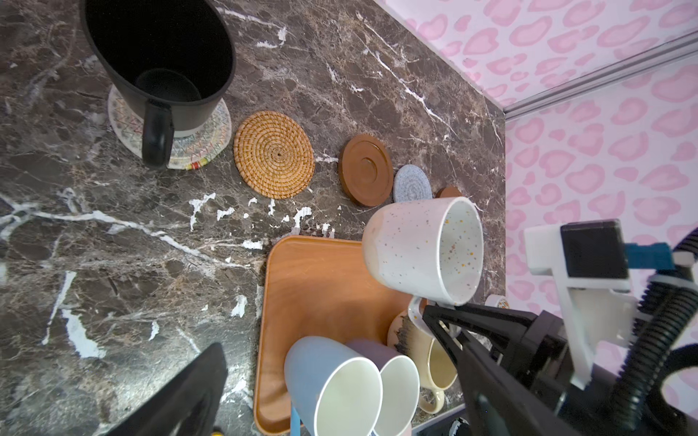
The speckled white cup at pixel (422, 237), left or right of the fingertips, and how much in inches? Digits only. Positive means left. -2.7
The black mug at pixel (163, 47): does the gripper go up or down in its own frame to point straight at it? up
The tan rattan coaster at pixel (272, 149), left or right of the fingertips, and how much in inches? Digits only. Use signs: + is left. 3.4
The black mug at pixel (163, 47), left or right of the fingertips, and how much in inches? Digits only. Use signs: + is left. 6.4
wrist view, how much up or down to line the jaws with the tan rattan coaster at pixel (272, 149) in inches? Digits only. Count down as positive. -0.8
